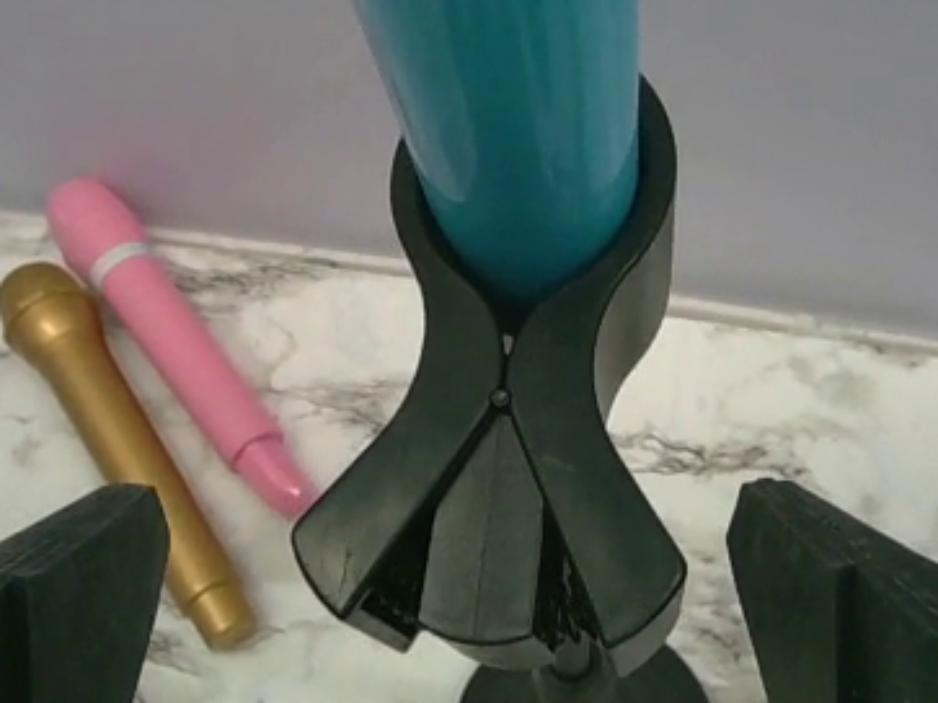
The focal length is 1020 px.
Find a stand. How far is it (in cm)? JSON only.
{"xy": [494, 528], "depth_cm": 13.7}
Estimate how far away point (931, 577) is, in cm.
9.9
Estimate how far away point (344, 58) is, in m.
0.436
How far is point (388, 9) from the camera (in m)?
0.106
